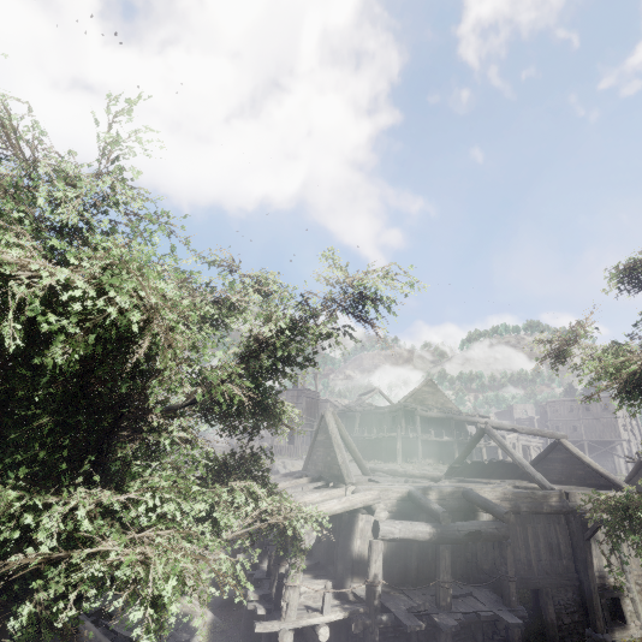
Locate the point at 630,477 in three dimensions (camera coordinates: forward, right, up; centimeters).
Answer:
(2492, 2086, -1063)

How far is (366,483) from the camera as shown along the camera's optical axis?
1657cm

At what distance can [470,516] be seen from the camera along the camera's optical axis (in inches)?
570

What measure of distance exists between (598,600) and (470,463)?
34.2ft

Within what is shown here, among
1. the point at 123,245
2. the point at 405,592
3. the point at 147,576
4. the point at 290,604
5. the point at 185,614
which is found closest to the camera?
the point at 123,245

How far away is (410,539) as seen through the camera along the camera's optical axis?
38.5 ft

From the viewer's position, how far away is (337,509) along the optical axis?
1177cm

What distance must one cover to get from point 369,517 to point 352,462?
2000 centimetres

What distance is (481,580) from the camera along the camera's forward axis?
13.9 metres

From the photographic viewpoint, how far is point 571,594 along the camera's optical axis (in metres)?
14.4

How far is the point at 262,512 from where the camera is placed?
9254mm

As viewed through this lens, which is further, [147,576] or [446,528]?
[446,528]

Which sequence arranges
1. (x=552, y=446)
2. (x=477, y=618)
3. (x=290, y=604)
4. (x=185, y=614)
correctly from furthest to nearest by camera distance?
1. (x=552, y=446)
2. (x=185, y=614)
3. (x=477, y=618)
4. (x=290, y=604)

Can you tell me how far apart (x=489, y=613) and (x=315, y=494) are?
6.32 meters

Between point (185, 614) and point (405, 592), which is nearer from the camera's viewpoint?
point (405, 592)

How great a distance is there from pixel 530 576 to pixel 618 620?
4.46 metres

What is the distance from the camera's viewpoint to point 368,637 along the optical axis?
1055 centimetres

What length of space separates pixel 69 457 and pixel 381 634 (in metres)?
12.1

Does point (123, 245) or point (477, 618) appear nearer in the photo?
point (123, 245)

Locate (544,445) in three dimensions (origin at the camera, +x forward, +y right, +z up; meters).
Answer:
(76.77, 45.87, -25.73)

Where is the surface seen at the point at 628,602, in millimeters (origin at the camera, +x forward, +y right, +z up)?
(14863, 12256, -11258)

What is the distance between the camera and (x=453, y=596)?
1225 centimetres

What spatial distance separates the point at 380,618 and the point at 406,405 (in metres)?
27.5
